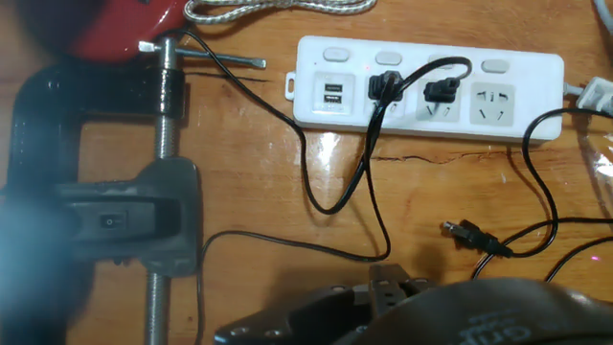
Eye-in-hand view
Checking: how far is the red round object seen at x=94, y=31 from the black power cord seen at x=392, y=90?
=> Looks like 9.6 in.
